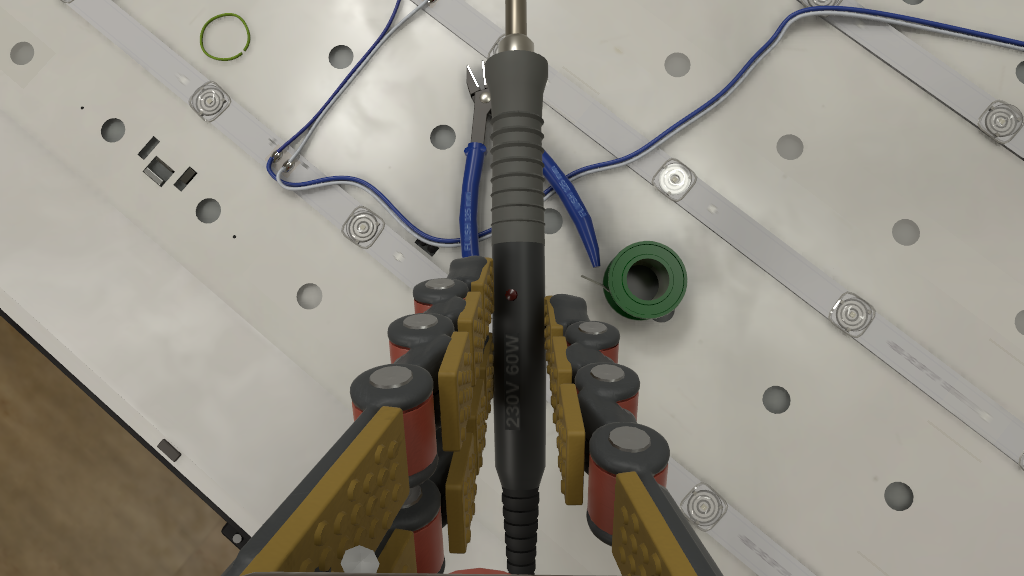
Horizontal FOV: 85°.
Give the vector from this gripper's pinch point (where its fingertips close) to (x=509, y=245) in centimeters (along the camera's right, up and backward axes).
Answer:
(-0.3, 3.1, -1.1)

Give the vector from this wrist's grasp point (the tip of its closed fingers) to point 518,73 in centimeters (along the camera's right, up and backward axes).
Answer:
(0.0, 8.7, -1.4)

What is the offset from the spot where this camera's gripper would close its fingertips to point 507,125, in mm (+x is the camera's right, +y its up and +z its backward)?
(-3, 70, -15)

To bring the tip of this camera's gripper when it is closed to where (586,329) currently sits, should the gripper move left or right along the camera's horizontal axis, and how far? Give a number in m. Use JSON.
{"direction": "right", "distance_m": 0.018}

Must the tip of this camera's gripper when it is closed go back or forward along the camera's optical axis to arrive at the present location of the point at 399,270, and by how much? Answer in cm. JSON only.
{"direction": "forward", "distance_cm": 11.7}

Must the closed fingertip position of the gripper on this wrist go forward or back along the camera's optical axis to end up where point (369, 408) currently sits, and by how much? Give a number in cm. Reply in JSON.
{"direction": "back", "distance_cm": 7.4}

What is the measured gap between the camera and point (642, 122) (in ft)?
0.948

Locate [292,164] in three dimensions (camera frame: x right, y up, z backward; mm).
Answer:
(-114, 64, -291)

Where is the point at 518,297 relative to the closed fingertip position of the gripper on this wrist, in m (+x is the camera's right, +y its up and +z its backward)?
(0.000, 0.014, -0.009)

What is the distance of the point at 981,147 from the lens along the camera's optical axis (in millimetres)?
281

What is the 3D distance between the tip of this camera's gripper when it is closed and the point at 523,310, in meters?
0.014

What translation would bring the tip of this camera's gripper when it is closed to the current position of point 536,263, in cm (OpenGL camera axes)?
(0.6, 2.5, -1.2)

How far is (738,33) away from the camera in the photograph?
29.2 centimetres

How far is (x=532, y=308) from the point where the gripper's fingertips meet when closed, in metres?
0.016

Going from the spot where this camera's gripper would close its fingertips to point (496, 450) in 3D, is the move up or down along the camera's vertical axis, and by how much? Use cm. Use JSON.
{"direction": "down", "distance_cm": 3.5}

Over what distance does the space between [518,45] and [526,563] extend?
167 millimetres

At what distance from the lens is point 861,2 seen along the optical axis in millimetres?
291

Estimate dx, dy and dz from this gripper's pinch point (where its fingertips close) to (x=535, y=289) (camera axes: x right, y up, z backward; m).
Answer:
(0.006, 0.017, -0.011)
